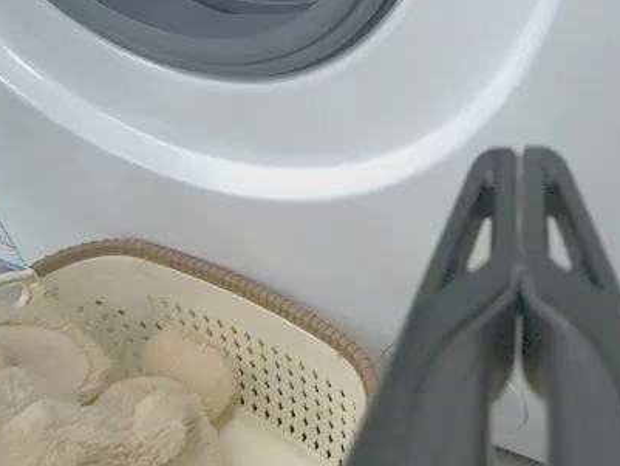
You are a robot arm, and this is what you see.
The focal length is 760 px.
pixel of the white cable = Not in this picture
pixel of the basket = (288, 358)
